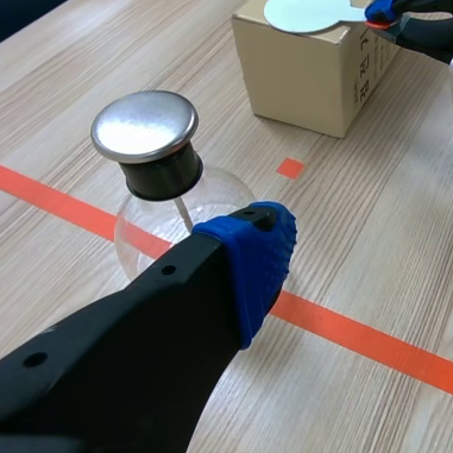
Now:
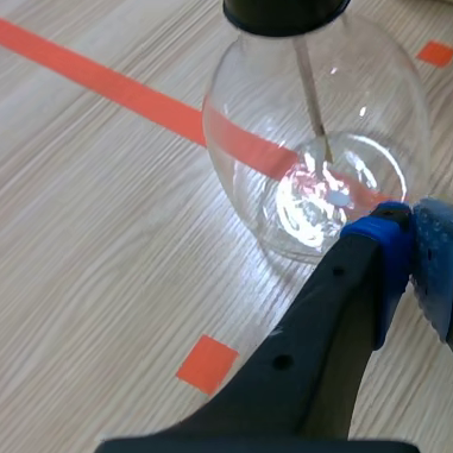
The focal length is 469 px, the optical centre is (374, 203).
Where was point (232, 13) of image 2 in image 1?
[133, 188]
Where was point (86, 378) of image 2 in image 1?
hidden
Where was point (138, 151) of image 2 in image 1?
[63, 248]
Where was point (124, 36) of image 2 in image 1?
[49, 153]
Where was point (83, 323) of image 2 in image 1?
hidden
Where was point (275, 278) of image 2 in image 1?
hidden
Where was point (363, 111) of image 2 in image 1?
hidden
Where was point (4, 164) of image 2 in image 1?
out of view
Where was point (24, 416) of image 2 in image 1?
out of view
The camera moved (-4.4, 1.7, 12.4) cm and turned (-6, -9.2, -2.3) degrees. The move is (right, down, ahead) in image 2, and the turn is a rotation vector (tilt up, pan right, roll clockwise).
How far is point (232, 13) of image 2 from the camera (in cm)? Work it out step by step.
In image 1: (133, 188)
Lens distortion: small
Corrected for the turn = (133, 188) rotated by (6, 9.2, 2.3) degrees = (222, 133)
Parallax in y = 133 - 13 = 120 px
Pixels from centre = 133 - 203 = -70 px
Depth = (focal length * move down - pixels from centre * move ahead) / parallax = (469 * 1.7 - (-70) * 12.4) / 120 = (797.3 - (-868)) / 120 = 1665.3 / 120 = 13.9 cm
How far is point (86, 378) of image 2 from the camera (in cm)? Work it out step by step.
In image 1: hidden, so can't triangulate
Depth ~ 20.5 cm
